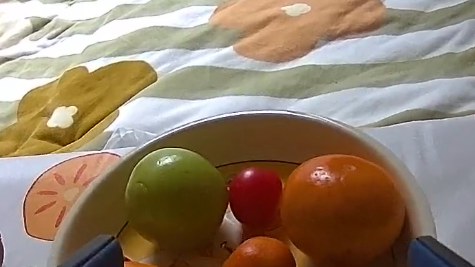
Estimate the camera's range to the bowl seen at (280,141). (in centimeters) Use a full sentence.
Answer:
The z-distance from the camera to the bowl seen at (280,141) is 32.1cm.
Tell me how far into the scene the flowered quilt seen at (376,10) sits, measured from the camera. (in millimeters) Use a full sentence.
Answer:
From the lens, the flowered quilt seen at (376,10) is about 821mm away.
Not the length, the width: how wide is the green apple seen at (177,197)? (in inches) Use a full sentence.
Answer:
Width-wise, the green apple seen at (177,197) comes in at 2.2in.
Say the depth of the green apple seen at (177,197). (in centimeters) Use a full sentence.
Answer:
Seen from the camera, the green apple seen at (177,197) lies at a depth of 26.6cm.
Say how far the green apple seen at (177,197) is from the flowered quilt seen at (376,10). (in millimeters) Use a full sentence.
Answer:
The segment joining the green apple seen at (177,197) and the flowered quilt seen at (376,10) has a length of 643mm.
